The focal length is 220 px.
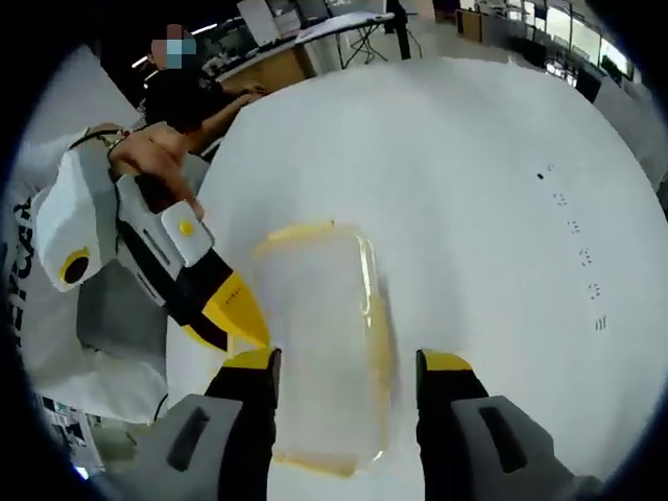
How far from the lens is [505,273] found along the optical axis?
6.98 inches

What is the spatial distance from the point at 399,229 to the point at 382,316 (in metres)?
0.093

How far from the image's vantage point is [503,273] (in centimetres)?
17.8

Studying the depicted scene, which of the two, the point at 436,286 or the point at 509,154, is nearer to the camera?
the point at 436,286

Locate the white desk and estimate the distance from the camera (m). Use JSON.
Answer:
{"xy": [470, 188], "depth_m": 0.225}

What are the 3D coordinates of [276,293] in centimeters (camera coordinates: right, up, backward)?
(-7.2, -4.3, -23.1)

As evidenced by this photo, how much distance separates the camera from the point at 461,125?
27.3 cm

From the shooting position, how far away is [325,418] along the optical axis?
0.541 ft

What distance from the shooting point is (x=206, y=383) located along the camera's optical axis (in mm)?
202

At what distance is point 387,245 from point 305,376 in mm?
154

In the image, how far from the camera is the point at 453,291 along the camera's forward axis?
0.187 meters

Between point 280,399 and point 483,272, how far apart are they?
23.8 centimetres

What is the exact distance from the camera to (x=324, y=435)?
156mm

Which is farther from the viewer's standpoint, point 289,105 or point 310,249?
point 289,105

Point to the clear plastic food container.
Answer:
(318,344)

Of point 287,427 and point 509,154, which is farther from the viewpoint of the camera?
point 509,154

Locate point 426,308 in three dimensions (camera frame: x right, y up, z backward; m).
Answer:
(0.077, -0.050, -0.187)

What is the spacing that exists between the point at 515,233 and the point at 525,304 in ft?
0.261

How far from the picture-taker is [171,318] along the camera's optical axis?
0.839 feet
